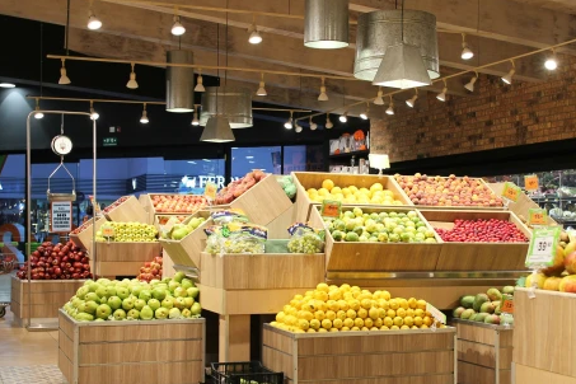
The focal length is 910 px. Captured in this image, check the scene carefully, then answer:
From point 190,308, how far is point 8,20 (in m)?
9.65

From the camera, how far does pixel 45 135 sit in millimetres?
19136

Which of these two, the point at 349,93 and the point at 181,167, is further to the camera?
the point at 181,167

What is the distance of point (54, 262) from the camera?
10.9 m

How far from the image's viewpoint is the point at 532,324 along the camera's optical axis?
138 inches

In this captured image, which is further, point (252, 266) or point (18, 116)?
point (18, 116)

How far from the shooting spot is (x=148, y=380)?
649 cm

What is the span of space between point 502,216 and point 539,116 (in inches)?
232

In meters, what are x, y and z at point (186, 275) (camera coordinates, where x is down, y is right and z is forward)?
(0.69, -0.84, 7.56)

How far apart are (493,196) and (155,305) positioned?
318 cm

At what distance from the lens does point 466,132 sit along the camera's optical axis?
15167 millimetres

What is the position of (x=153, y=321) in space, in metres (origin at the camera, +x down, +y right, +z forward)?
(0.91, -0.95, 6.49)

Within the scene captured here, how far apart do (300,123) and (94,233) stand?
33.6 ft

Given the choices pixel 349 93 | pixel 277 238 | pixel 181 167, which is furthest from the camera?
pixel 181 167

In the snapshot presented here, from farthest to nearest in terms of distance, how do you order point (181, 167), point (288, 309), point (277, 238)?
1. point (181, 167)
2. point (277, 238)
3. point (288, 309)

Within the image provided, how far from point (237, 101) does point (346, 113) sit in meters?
6.07

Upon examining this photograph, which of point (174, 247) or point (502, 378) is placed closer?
point (502, 378)

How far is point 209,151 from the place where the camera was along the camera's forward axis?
2079cm

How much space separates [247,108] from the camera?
39.5 ft

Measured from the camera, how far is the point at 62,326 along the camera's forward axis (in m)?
7.03

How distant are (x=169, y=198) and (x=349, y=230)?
529 centimetres

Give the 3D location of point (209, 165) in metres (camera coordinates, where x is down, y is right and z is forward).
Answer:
(-0.61, -1.85, 21.60)

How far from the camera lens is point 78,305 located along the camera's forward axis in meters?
6.67
